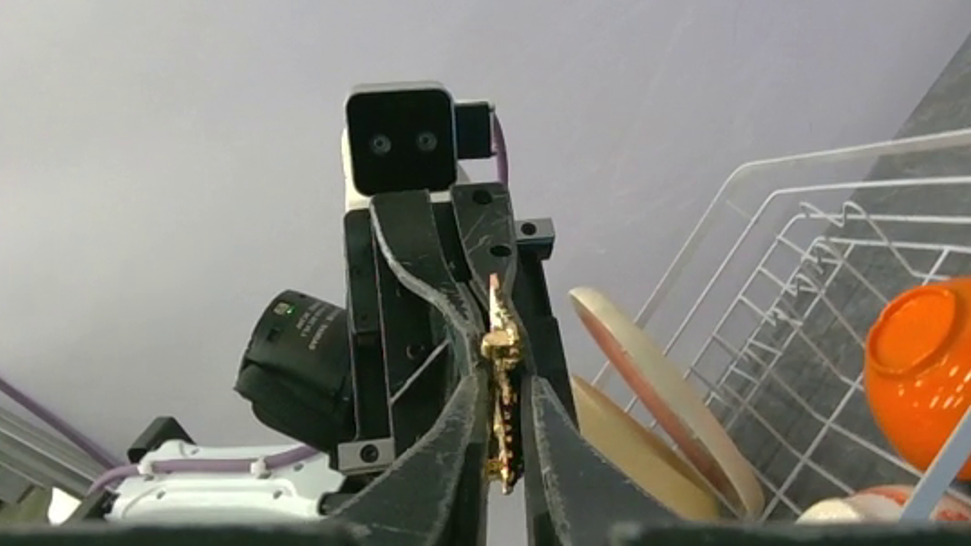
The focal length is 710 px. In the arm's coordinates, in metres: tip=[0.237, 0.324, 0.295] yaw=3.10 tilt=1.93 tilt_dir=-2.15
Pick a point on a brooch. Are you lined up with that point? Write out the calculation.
Brooch: at (503, 400)
Spot straight below the gripper: (510, 389)
Error right in the picture ≈ 0.001 m
Error up in the picture ≈ -0.012 m
Picture right, in the arm's axes = (cos(yaw), sin(yaw)) = (cos(3.10), sin(3.10)) = (-0.999, 0.042)
Picture up, in the arm's axes = (-sin(yaw), cos(yaw)) = (-0.042, -0.999)
Move = error right · picture right + error up · picture up = 0.001 · (-0.999, 0.042) + (-0.012) · (-0.042, -0.999) = (0.000, 0.012) m
New position = tip + move = (0.237, 0.324) + (0.000, 0.012) = (0.237, 0.336) m
Length of the move = √(0.000² + 0.012²) = 0.012 m
Lined up (within 0.02 m)? 0.012 < 0.02, so yes
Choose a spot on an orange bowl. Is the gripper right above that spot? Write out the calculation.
Orange bowl: at (966, 362)
Spot straight below the gripper: (510, 389)
Error right in the picture ≈ 0.083 m
Error up in the picture ≈ 0.178 m
Picture right, in the arm's axes = (cos(yaw), sin(yaw)) = (cos(3.10), sin(3.10)) = (-0.999, 0.042)
Picture up, in the arm's axes = (-sin(yaw), cos(yaw)) = (-0.042, -0.999)
Move = error right · picture right + error up · picture up = 0.083 · (-0.999, 0.042) + 0.178 · (-0.042, -0.999) = (-0.090, -0.174) m
New position = tip + move = (0.237, 0.324) + (-0.090, -0.174) = (0.147, 0.150) m
Length of the move = √((-0.090)² + (-0.174)²) = 0.196 m
Lined up (within 0.02 m)? 0.196 ≥ 0.02, so no
